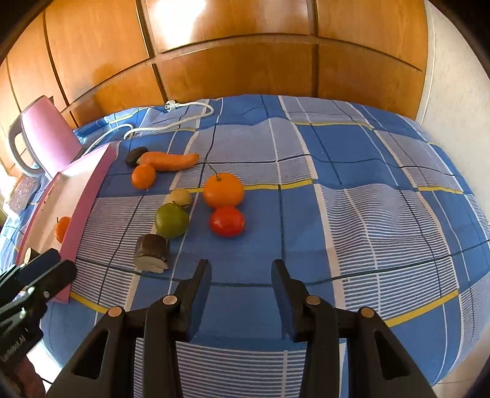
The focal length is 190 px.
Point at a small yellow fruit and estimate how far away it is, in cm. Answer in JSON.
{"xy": [179, 195], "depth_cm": 18.8}
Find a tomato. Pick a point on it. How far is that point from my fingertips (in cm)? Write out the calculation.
Where the fingertips would meet: at (242, 265), depth ≈ 12.9 cm
Tomato: at (227, 221), depth ≈ 15.9 cm
Forward = object depth - fingertip depth = 15.9 - 12.9 = 3.0 cm
Right of the fingertips ≈ -1.3 cm
Down from the fingertips ≈ -3.0 cm
Total distance = √(forward² + right² + down²) = √(3.0² + (-1.3)² + (-3.0)²) = 4.4 cm
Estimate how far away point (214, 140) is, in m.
0.277
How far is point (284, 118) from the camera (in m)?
0.294
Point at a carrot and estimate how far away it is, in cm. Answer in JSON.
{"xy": [162, 162], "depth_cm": 23.6}
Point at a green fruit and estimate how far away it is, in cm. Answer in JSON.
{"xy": [171, 217], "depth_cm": 16.2}
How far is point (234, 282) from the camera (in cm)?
14.2
